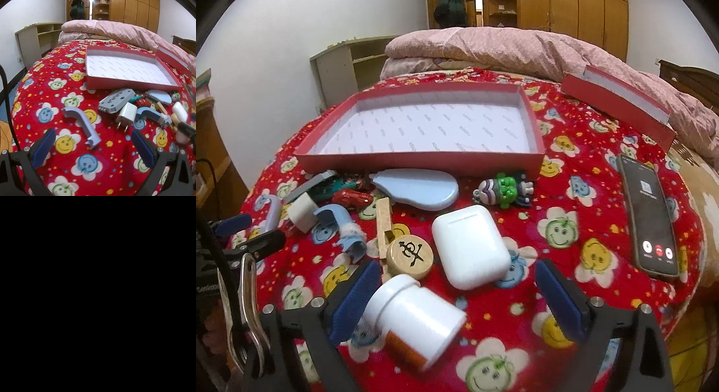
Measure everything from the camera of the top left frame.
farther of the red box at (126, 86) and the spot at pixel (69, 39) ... spot at pixel (69, 39)
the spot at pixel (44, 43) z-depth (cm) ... 141.5
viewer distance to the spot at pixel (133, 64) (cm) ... 27.0
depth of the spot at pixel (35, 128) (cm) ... 11.7
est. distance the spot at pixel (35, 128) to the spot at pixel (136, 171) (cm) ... 16.9
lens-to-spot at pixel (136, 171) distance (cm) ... 9.3
